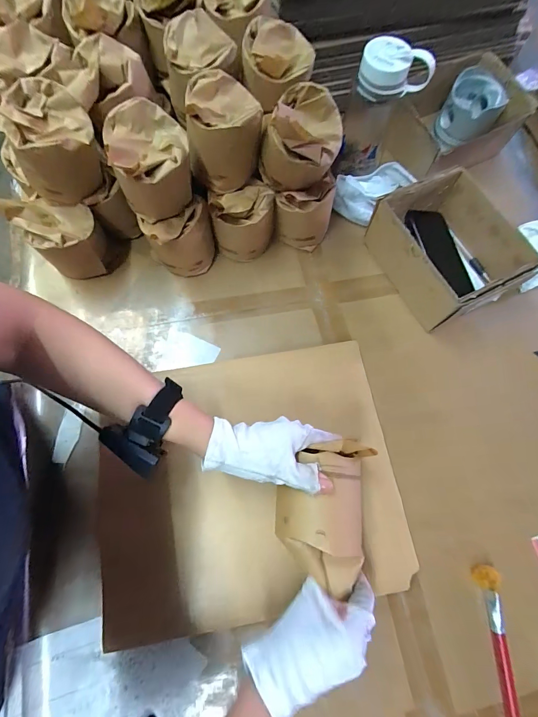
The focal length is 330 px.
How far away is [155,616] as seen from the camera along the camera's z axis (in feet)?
1.250

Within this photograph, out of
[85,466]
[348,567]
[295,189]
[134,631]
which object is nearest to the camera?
[348,567]

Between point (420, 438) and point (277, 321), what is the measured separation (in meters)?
0.264

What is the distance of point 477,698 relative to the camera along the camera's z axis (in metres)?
0.381

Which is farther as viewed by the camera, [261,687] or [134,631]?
[134,631]

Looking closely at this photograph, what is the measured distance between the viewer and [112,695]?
0.374m

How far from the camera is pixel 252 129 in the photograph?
0.398 metres

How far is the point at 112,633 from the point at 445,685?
1.268 ft

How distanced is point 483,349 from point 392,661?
0.433 m

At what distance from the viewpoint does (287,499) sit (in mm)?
340

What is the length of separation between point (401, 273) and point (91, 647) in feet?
2.059

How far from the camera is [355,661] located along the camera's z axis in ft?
0.967

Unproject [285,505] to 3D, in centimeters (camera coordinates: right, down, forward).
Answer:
(1.7, 15.0, 34.0)

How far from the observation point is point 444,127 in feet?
1.998

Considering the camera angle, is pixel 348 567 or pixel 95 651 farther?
pixel 95 651

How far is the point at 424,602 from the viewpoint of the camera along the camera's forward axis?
0.406m

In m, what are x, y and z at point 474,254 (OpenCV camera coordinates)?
(0.337, -0.171, 0.544)

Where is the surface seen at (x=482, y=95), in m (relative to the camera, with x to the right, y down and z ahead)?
(0.369, -0.455, 0.575)

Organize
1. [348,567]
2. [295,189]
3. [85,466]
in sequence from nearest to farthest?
[348,567] → [85,466] → [295,189]

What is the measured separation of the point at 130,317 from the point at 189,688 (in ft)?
1.555

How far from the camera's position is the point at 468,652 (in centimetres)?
39.1

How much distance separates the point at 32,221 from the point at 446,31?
0.774m

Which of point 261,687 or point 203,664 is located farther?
point 203,664
